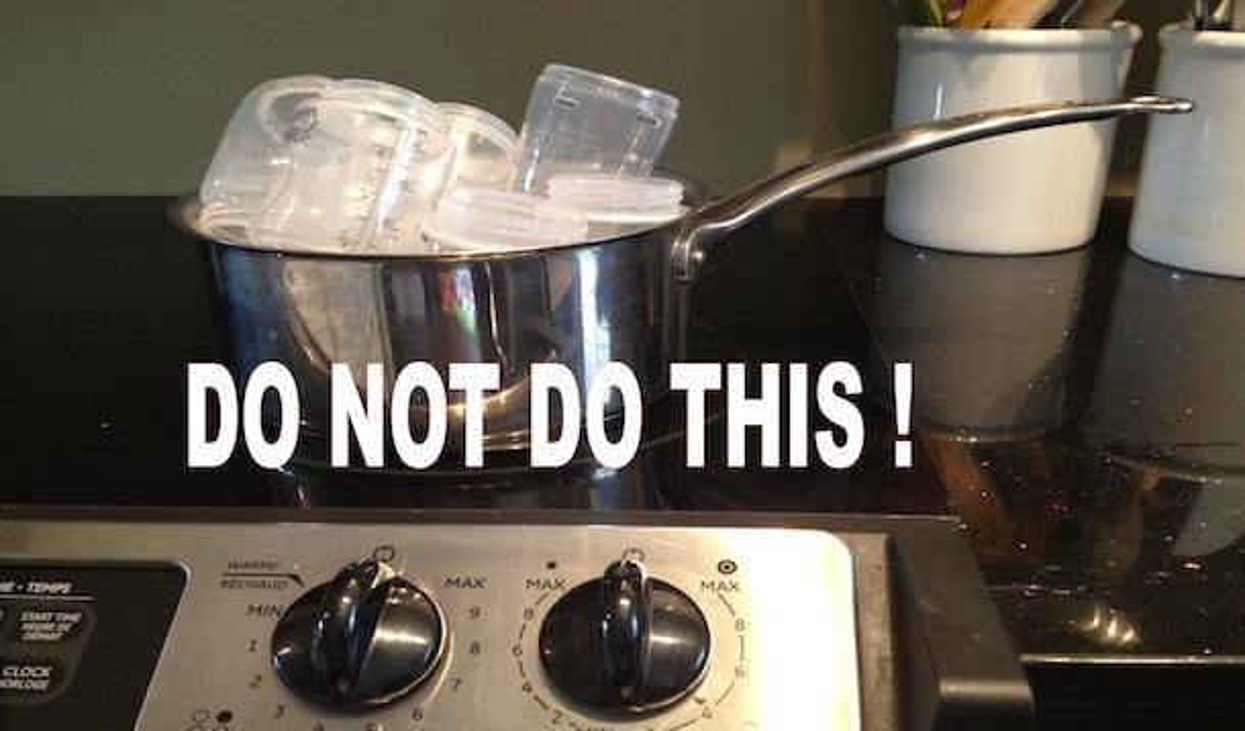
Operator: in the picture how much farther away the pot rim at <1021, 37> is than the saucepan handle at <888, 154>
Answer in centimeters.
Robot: 18.9 cm
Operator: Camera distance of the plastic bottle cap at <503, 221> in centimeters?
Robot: 60.5 cm
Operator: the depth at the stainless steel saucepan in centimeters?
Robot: 58.8 cm
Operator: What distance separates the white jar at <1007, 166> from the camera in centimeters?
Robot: 86.6 cm
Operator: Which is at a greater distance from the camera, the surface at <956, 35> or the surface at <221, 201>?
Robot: the surface at <956, 35>
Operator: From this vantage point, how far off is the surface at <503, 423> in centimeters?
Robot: 61.2 cm
